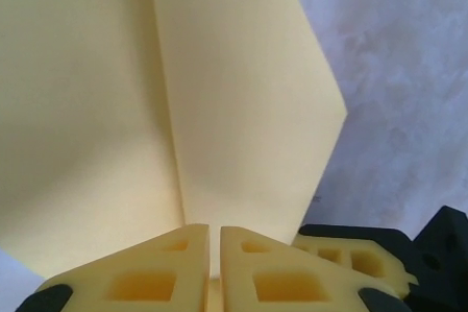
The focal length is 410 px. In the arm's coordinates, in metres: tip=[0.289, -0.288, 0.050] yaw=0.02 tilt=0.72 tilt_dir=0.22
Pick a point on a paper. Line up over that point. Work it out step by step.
Paper: pixel (142, 94)
Where the gripper would land: (140, 186)
Offset right in the image: about 0.003 m
Offset up in the image: about 0.027 m
Image right, in the arm's axes = (cos(yaw), sin(yaw)) = (cos(0.02), sin(0.02)) = (1.000, 0.020)
Image up, in the arm's axes = (-sin(yaw), cos(yaw)) = (-0.020, 1.000)
Move = offset right * image right + offset up * image up = 0.003 * (1.000, 0.020) + 0.027 * (-0.020, 1.000) = (0.002, 0.027) m
New position = tip + move = (0.289, -0.288) + (0.002, 0.027) = (0.291, -0.261) m
Length of the move = sqrt(0.002^2 + 0.027^2) = 0.027 m
Lined up already (within 0.02 m)? 0.027 >= 0.02, so no
